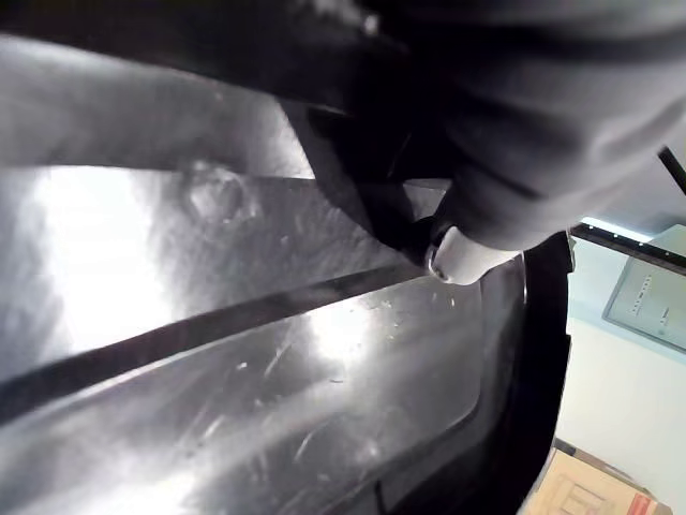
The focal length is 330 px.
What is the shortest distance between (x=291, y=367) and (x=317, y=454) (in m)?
0.030

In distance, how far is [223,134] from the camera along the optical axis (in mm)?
71

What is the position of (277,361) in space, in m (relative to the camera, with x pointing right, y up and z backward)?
(-0.019, -0.022, -0.087)

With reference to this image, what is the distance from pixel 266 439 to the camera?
8.7cm

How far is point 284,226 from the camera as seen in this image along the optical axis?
0.272 ft

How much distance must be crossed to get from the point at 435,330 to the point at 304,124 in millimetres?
83

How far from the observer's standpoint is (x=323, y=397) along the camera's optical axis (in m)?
0.096

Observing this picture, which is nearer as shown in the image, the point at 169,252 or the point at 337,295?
the point at 169,252

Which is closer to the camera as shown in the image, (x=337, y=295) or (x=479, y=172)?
(x=479, y=172)

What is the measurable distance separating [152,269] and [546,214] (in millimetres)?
78

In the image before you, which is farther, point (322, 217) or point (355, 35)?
point (322, 217)

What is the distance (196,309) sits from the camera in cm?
7.3

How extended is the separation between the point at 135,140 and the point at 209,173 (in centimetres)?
1.4

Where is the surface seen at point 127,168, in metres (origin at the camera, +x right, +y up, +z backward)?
(-0.042, 0.020, -0.064)

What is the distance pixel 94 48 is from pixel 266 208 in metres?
0.040

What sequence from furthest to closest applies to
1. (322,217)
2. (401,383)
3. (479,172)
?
(401,383)
(322,217)
(479,172)

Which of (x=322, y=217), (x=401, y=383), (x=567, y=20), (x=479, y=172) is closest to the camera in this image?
(x=567, y=20)

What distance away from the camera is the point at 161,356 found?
71 mm

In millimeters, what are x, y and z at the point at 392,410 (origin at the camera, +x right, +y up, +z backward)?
(15, -46, -115)

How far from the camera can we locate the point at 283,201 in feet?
0.269

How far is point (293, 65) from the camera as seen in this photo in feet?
0.226

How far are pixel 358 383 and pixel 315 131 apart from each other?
7.3cm

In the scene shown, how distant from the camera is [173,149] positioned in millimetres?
67
